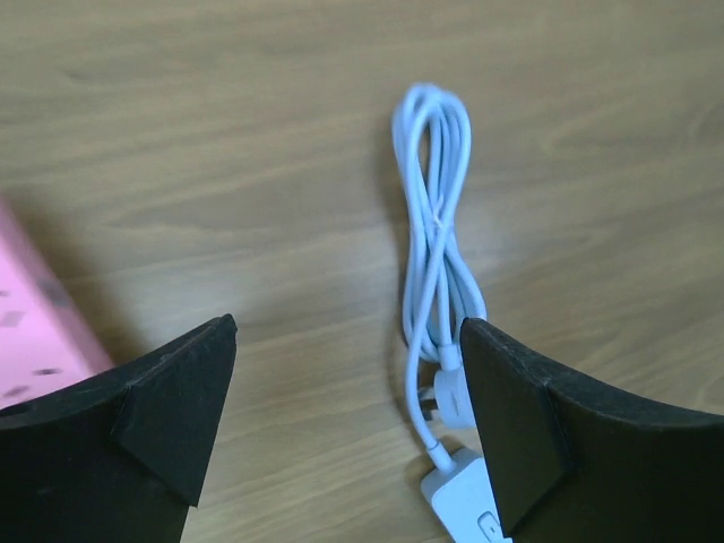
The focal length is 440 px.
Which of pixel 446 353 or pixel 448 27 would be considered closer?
pixel 446 353

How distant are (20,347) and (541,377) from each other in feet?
0.70

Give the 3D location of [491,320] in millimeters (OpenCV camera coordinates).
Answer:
(85, 29, 298)

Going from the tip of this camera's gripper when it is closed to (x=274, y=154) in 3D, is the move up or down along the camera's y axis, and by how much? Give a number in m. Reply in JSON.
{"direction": "up", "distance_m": 0.094}

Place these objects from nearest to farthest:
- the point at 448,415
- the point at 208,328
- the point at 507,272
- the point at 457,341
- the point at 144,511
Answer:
the point at 144,511
the point at 208,328
the point at 448,415
the point at 457,341
the point at 507,272

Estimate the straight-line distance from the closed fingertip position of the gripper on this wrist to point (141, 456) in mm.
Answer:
74

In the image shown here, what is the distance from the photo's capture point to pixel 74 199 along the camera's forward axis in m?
0.25

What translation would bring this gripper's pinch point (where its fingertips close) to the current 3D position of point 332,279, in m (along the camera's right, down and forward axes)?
(-0.015, -0.015, 0.130)

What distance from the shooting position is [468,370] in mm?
145

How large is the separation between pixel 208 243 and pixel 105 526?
20.3 centimetres

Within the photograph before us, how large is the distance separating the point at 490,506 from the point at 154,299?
0.23 metres

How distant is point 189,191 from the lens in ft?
0.87

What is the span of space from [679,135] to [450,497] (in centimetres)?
32.0

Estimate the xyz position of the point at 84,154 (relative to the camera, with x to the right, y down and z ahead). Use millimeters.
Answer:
(-164, -72, 256)

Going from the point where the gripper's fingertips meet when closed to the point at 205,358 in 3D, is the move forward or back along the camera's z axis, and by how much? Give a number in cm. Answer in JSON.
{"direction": "back", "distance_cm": 2.4}

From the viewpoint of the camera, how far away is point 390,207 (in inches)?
11.44

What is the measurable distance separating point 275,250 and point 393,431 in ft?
0.45

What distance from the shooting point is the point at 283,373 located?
269 mm

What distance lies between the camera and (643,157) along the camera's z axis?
0.33m

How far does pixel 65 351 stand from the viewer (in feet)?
0.64

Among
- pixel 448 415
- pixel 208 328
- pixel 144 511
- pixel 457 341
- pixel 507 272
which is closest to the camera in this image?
pixel 144 511

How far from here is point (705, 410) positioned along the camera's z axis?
0.33m

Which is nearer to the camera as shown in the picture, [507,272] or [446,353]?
[446,353]

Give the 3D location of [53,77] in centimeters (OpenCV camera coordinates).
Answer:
(-18.2, -11.7, 25.6)

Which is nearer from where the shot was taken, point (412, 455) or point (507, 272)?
point (412, 455)

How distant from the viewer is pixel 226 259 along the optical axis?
267 millimetres

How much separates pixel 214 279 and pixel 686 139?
36.6 centimetres
